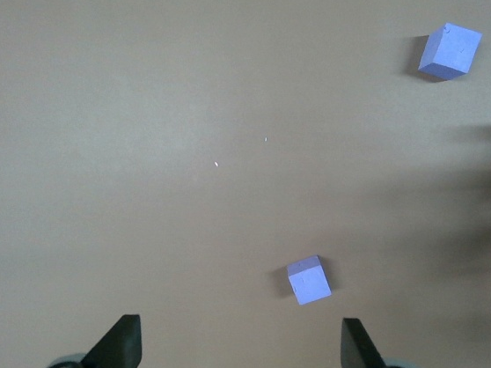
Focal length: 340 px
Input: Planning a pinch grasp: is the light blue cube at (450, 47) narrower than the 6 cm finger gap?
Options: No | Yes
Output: No
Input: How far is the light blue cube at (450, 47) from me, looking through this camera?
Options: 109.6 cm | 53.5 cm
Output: 53.5 cm
